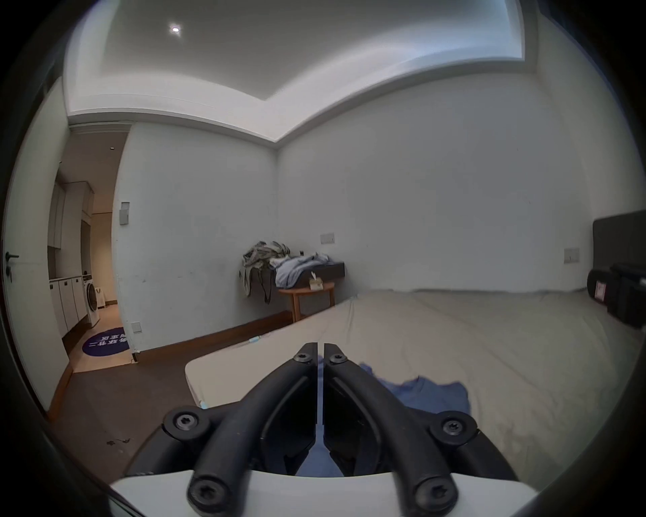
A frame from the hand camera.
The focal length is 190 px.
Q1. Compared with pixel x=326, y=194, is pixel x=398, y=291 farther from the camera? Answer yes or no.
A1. no

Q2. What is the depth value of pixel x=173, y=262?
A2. 1.43 m

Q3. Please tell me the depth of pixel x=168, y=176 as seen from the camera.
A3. 1.35 m

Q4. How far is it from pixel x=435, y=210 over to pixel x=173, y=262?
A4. 2.29 m

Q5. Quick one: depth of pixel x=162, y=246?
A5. 1.35 m

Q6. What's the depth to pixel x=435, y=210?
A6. 1.27 m

